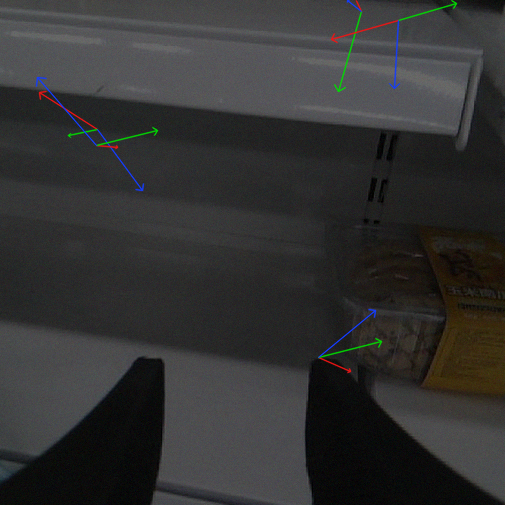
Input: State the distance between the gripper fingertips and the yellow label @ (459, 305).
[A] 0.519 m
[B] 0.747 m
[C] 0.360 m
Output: [C] 0.360 m
